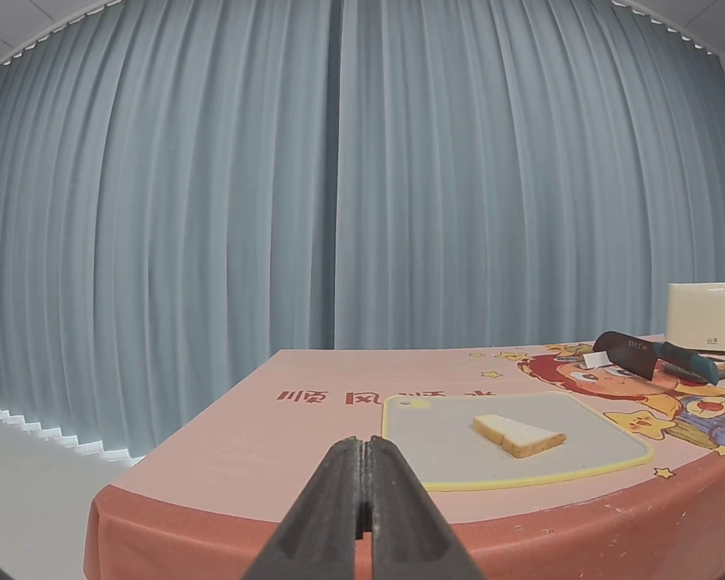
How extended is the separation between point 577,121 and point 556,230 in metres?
0.609

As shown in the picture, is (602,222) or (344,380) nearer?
(344,380)

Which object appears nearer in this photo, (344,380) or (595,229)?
(344,380)

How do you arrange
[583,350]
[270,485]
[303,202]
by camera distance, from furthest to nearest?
[303,202] → [583,350] → [270,485]

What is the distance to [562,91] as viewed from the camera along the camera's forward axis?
4.059 ft

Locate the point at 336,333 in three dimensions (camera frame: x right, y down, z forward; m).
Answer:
(-0.100, 0.169, 1.189)

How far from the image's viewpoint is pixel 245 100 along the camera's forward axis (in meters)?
1.229

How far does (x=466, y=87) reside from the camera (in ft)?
4.064

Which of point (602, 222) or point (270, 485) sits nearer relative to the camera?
point (270, 485)

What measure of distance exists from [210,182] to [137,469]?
1313mm

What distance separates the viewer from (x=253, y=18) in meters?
1.205

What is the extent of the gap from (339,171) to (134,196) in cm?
100.7

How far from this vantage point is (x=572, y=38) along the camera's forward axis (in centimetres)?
123.5

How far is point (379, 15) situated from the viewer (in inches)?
47.89

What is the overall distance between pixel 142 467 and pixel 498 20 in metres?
2.097

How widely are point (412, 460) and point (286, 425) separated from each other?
148 mm

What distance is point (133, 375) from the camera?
1.249 m

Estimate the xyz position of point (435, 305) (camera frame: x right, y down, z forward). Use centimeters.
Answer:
(29.6, 6.2, 123.8)

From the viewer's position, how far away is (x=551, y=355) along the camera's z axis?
624mm

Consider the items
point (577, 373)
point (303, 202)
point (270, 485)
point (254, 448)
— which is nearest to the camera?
point (270, 485)

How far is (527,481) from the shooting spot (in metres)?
0.201

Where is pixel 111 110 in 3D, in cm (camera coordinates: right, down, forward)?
(-134.6, -97.1, 121.2)

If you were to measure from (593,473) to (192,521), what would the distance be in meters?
0.305
